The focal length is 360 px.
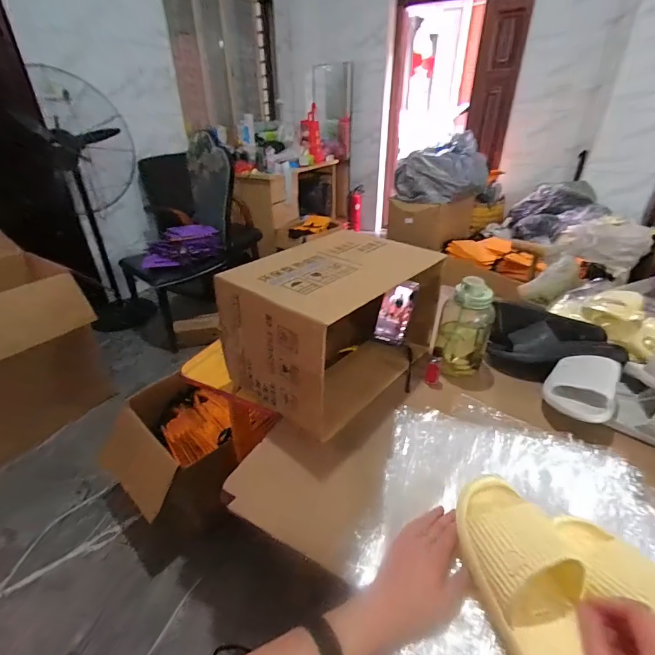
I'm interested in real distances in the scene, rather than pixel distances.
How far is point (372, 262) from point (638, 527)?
0.585m

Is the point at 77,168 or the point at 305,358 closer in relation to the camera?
the point at 305,358

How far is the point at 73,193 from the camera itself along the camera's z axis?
2048mm

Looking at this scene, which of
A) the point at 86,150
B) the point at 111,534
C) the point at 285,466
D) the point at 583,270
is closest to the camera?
the point at 285,466

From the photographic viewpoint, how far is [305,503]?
682 mm

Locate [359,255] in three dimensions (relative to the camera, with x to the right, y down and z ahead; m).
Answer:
(0.069, -0.153, 0.774)

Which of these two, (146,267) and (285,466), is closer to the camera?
(285,466)

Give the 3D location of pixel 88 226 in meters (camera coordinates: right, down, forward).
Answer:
(-1.349, -0.567, 2.051)

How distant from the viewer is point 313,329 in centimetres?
55.4

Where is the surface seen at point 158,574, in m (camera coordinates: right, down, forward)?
(-0.516, 0.755, 1.110)

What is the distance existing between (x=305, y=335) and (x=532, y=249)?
1.238m

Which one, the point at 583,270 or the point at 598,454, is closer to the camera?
the point at 598,454

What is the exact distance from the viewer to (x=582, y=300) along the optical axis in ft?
3.143

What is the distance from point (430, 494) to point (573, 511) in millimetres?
198

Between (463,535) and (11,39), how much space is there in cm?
268.2

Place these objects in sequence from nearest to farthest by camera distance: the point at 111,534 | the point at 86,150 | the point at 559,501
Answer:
the point at 559,501 < the point at 111,534 < the point at 86,150

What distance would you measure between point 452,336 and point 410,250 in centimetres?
21.3

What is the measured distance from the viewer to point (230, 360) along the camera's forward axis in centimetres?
77.5

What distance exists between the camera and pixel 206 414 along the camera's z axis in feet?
4.502

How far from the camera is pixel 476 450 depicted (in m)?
0.593

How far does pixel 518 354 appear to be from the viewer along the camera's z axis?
824 millimetres

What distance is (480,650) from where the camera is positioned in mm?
385

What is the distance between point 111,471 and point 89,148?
1.708 metres
